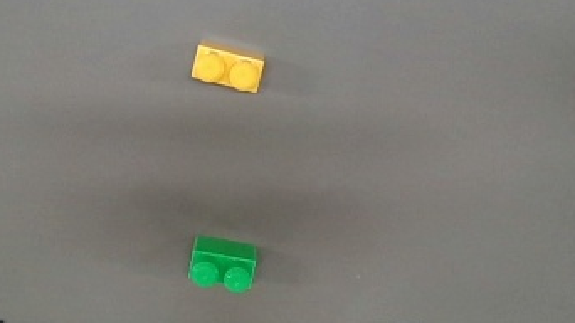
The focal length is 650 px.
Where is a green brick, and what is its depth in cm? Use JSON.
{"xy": [226, 263], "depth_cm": 63.3}
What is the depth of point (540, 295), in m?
0.683
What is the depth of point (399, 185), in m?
0.659
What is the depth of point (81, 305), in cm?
69.1
